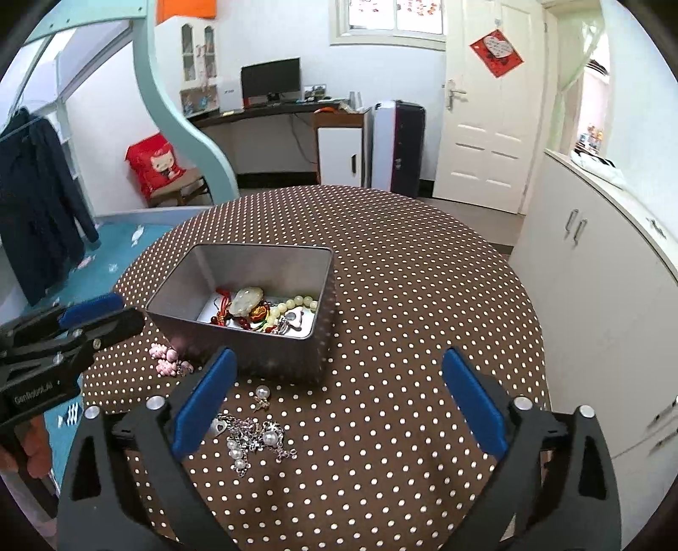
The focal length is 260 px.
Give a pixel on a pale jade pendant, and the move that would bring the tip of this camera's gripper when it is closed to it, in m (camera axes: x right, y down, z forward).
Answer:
(245, 302), offset (-0.092, -0.011, 0.115)

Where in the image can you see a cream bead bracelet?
[296, 303]

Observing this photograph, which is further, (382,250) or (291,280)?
(382,250)

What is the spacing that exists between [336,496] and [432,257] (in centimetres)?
28.3

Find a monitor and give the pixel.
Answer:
(271, 80)

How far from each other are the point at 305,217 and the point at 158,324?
0.277 m

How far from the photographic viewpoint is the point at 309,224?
1.261ft

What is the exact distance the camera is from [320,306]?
17.5cm

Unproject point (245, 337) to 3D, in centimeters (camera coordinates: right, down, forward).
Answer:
(-6.1, 4.0, 16.0)

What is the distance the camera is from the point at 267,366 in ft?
0.603

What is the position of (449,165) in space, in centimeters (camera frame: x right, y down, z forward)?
(88.4, -89.0, 183.0)

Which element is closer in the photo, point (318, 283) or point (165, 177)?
point (318, 283)

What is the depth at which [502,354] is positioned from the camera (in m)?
0.206

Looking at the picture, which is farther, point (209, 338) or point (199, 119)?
point (199, 119)

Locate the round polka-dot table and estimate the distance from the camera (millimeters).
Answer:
(423, 296), 267 millimeters

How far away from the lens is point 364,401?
18.6 centimetres

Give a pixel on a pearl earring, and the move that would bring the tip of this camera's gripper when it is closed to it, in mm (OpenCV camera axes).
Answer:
(262, 396), offset (-61, 57, 53)

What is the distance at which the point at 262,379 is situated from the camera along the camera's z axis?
0.201 m

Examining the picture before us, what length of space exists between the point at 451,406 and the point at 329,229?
0.280 meters

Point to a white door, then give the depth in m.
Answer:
[483, 106], 1.429 m

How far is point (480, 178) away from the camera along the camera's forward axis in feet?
5.981

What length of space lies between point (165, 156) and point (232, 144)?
858 mm

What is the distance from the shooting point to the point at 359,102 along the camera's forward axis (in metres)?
1.714
